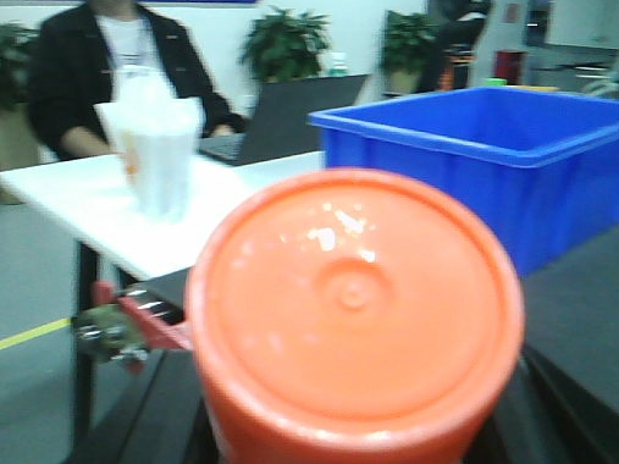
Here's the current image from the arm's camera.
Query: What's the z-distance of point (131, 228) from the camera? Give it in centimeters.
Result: ~116 centimeters.
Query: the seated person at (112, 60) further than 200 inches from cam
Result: No.
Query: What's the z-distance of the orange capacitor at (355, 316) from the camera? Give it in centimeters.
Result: ~8 centimeters.
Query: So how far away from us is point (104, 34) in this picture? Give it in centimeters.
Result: ~212 centimeters.
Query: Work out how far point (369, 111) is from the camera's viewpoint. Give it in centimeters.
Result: ~96 centimeters.
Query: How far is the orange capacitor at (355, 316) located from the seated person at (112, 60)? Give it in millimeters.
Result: ~2247 millimeters.
